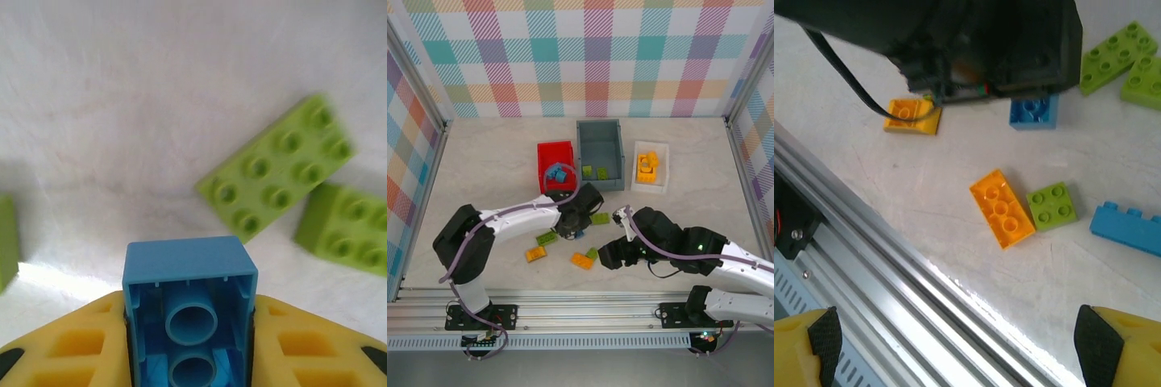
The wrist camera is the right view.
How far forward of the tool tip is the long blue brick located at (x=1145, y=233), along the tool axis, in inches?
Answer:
4.6 inches along the approach axis.
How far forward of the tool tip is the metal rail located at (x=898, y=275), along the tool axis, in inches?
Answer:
7.7 inches along the approach axis.
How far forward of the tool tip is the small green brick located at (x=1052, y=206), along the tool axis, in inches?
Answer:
6.4 inches along the approach axis.
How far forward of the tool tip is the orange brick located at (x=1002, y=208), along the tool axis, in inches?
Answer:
7.0 inches along the approach axis.
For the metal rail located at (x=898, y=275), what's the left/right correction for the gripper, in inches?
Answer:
Looks like 2.2 inches to the left.
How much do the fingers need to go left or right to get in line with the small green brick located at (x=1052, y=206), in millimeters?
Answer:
Just about 77 millimeters to the right.
